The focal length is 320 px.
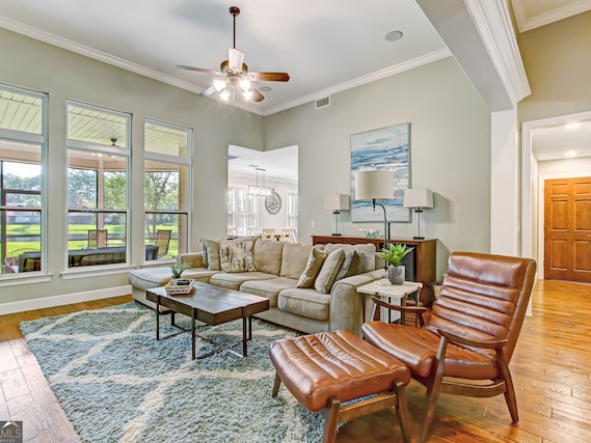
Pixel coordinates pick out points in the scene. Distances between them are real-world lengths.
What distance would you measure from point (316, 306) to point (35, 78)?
4.52 m

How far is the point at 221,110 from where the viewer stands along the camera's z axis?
6.06 metres

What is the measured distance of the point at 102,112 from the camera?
463 centimetres

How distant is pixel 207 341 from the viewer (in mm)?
2869

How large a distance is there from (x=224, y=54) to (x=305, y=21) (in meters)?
1.37

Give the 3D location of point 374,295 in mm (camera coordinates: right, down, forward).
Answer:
(663, 622, 2677)

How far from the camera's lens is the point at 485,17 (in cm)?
220

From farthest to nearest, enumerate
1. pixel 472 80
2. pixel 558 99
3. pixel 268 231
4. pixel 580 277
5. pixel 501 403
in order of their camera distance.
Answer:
pixel 268 231, pixel 580 277, pixel 558 99, pixel 472 80, pixel 501 403

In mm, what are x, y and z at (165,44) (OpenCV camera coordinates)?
(-1747, -2387, 4209)

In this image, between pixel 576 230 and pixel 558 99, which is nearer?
pixel 558 99

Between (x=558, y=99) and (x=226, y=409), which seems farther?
(x=558, y=99)

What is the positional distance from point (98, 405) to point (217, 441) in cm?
87

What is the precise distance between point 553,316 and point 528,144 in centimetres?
213

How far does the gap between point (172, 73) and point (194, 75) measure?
351mm

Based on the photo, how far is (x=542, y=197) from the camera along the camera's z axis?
6598 millimetres

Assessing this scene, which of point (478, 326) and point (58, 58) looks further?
point (58, 58)

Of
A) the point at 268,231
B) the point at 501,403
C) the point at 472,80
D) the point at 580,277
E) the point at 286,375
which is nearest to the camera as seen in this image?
the point at 286,375

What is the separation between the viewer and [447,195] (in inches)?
176

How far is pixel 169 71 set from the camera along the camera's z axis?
16.4 ft

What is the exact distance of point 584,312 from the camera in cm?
411

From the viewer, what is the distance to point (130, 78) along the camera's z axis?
15.9 feet

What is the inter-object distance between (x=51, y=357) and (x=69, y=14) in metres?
3.71

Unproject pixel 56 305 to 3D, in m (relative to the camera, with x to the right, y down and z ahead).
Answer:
(-3.19, 1.12, 4.14)
